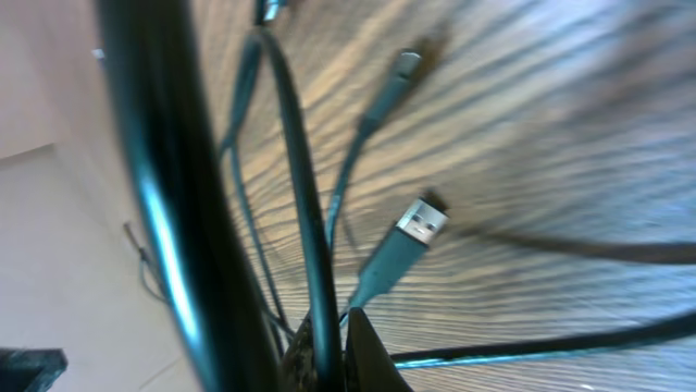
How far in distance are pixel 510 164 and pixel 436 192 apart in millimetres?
28

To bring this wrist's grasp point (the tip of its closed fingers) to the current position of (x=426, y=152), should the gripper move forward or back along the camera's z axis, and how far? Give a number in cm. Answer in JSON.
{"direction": "forward", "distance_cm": 2.2}

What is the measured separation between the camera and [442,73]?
0.327ft

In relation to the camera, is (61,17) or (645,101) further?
(61,17)

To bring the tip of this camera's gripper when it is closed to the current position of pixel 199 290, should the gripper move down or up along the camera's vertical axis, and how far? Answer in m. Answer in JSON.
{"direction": "up", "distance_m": 0.023}

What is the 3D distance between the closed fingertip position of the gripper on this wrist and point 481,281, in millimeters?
61

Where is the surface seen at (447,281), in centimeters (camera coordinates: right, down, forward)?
(4.1, 3.5, 14.1)

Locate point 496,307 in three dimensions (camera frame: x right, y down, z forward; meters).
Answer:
(0.056, 0.042, 0.130)

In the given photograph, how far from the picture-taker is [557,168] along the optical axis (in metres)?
0.091

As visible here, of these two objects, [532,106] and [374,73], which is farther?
[374,73]

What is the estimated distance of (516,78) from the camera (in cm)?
8.7

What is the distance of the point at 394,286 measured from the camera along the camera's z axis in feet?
0.550

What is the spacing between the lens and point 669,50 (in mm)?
67

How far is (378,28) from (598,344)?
11.8 centimetres

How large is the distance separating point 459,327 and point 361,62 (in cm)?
11.4

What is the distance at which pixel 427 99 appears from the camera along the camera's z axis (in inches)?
4.20

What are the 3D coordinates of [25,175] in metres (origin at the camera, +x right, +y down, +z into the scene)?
(-0.745, -0.043, 0.815)

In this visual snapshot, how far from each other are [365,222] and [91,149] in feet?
1.816

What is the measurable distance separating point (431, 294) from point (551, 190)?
7.5 cm

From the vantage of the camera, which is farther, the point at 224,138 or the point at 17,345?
the point at 17,345

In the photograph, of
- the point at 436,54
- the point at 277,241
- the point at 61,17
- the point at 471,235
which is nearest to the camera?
the point at 436,54

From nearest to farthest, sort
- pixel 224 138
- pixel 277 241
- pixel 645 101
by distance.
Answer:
pixel 645 101 → pixel 224 138 → pixel 277 241

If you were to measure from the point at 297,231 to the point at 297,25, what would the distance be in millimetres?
115

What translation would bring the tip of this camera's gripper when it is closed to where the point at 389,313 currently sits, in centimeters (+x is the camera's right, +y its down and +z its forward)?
(2.4, 2.7, 8.8)

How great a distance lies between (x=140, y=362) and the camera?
0.845 m

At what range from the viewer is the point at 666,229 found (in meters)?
0.081

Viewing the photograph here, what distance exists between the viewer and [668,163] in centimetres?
7.5
